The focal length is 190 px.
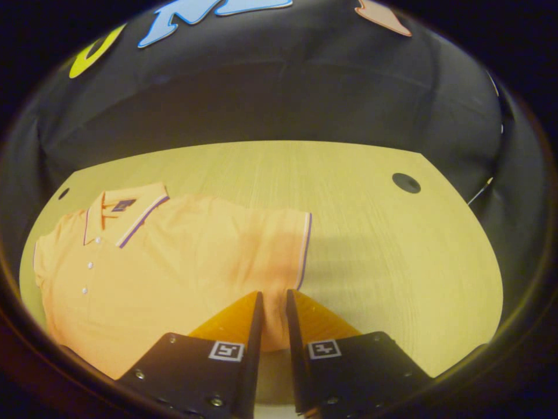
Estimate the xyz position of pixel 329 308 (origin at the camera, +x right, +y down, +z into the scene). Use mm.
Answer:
(42, 92, 130)

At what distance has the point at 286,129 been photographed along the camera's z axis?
1.186 ft

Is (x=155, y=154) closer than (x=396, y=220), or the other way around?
(x=396, y=220)

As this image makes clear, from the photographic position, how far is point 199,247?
0.18 metres

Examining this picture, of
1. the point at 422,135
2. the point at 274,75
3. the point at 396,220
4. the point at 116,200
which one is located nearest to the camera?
the point at 396,220

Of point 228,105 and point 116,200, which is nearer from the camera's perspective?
point 116,200

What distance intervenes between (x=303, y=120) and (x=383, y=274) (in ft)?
1.12

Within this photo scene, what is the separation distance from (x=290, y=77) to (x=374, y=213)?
314mm

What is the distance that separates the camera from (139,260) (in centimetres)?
15.7

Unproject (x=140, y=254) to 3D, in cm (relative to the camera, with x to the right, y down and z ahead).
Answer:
(-15.8, 5.7, 16.4)

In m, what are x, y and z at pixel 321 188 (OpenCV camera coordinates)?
(0.058, -0.033, 0.248)

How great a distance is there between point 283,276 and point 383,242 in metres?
0.11

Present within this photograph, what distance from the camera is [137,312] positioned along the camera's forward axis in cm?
10.9

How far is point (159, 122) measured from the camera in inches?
13.08

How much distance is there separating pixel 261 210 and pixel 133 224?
0.591 ft

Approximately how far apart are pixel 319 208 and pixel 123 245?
0.26 metres

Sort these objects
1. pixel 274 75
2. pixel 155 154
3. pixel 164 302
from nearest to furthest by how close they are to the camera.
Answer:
pixel 164 302
pixel 274 75
pixel 155 154

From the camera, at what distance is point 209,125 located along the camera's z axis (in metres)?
0.35

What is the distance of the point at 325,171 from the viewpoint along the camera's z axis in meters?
0.28

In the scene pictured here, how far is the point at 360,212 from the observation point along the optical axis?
210 mm

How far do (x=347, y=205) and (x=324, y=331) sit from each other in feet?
0.56

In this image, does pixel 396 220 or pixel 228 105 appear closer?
pixel 396 220

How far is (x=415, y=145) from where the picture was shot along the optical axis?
339 mm
